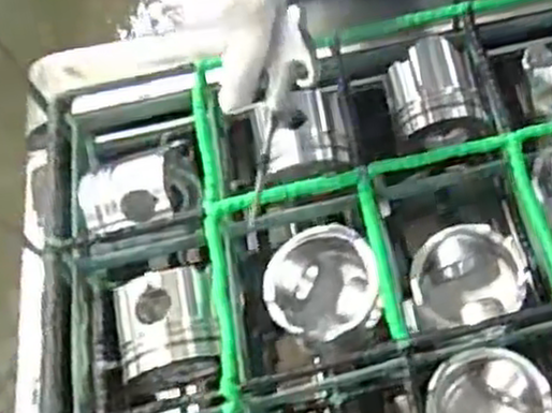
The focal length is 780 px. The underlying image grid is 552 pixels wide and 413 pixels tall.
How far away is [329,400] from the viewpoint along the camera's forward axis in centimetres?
67.3

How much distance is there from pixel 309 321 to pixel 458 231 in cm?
14.8

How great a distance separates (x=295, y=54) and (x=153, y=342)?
0.26 metres

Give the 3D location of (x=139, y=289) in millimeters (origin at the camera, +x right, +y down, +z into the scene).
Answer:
(-108, 67, 678)

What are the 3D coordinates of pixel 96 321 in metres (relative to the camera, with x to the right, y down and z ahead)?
(-0.159, 0.104, 0.765)

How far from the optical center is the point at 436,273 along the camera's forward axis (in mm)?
649

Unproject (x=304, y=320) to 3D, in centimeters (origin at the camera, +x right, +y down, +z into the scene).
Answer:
(2.6, 9.6, 67.1)

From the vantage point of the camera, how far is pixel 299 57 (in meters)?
0.56

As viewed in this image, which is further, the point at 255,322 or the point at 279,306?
the point at 255,322

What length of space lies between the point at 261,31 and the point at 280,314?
230 millimetres

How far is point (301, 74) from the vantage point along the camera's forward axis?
565 millimetres

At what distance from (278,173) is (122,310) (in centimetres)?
17.3

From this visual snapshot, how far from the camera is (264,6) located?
0.56 meters

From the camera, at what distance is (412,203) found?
747 millimetres

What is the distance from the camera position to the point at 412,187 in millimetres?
672

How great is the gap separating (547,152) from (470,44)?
0.13 metres

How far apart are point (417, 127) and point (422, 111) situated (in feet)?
0.05

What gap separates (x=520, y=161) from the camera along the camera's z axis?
24.78 inches

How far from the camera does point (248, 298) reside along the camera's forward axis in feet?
2.37
